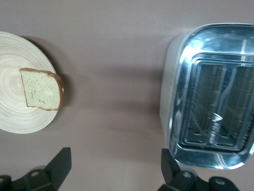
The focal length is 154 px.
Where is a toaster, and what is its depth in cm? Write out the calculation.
Position in the image: (210, 96)
Edge pixels: (206, 24), (206, 167)
Size in the image = 167 − 24 = 143 px
Physical size ≈ 24.5 cm
Depth = focal length × physical size ÷ size in the image = 154 × 24.5 ÷ 143 = 26.4 cm
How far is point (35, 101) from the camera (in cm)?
45.0
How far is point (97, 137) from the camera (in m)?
0.50
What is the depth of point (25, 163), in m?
0.57
